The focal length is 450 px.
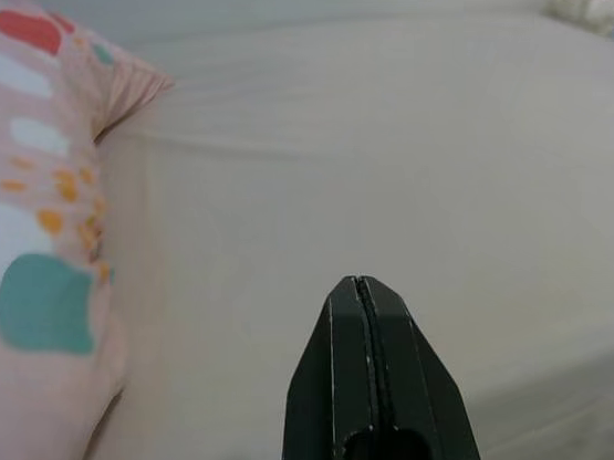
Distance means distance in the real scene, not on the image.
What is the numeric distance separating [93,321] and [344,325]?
0.18 m

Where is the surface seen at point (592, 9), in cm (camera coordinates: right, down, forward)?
(49.9, -38.6, 77.2)

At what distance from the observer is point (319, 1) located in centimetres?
84.5

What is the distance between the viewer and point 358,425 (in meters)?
0.07

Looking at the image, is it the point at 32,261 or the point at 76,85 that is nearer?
the point at 32,261

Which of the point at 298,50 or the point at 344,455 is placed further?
the point at 298,50

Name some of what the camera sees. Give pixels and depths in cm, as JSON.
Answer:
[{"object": "pillow", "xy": [34, 259], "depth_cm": 22.0}]

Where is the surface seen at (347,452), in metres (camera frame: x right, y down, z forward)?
(0.006, 0.032, 0.064)

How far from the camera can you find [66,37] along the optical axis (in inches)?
17.09

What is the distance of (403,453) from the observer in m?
0.07

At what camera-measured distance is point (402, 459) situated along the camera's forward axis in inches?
2.65

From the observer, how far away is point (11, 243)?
223 millimetres

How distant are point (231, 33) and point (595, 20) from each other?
642mm

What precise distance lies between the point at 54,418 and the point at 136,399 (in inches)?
1.67

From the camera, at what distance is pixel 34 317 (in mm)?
201

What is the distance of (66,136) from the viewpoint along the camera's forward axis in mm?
325

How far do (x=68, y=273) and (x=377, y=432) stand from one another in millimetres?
206

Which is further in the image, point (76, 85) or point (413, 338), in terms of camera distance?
point (76, 85)
